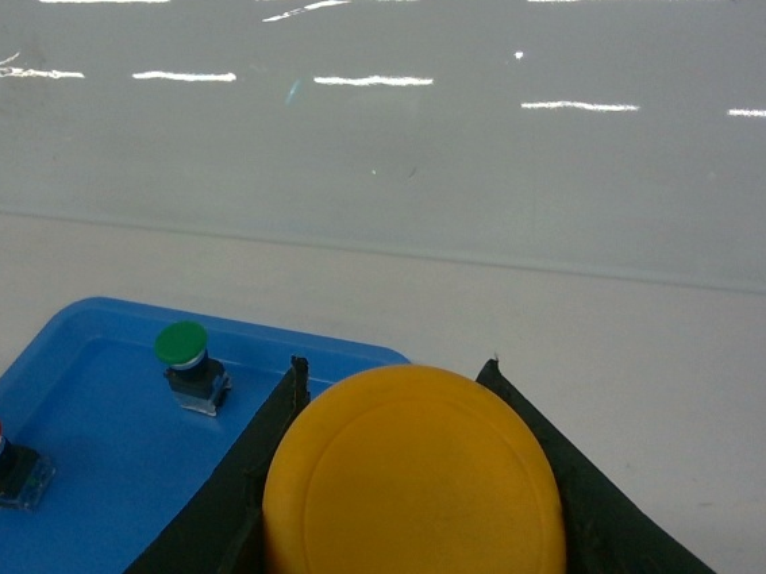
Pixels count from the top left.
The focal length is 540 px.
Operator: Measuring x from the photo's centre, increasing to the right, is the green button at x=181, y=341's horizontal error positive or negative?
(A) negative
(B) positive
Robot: (A)
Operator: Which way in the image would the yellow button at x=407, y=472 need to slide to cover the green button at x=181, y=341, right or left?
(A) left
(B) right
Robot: (A)
